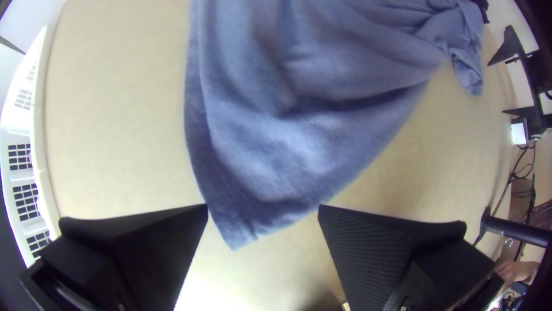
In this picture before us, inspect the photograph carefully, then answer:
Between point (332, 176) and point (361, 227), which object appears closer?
point (361, 227)

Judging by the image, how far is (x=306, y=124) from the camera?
5.48 inches

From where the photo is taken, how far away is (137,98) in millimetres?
151

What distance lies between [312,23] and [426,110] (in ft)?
0.51

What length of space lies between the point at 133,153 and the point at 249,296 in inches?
6.63

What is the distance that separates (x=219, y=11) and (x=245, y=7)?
0.03m

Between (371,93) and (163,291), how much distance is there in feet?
0.65

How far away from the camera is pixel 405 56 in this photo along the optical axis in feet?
0.50

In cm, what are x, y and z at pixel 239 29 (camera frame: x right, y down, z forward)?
(-2.0, -11.3, 14.6)

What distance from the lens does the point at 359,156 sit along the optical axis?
0.15 meters

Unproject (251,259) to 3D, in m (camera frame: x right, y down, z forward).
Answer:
(-0.009, 0.085, 0.153)

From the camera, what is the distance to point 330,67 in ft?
0.48

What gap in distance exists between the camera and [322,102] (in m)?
0.15

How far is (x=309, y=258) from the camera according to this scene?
0.506 ft

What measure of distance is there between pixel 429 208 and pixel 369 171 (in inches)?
4.06

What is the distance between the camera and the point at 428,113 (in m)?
0.16

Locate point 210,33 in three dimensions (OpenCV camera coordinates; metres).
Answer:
(-0.046, -0.113, 0.149)

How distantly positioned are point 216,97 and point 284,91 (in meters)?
0.05

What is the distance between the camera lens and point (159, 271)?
0.198ft

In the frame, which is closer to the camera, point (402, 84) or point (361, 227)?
point (361, 227)

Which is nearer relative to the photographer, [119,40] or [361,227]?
[361,227]
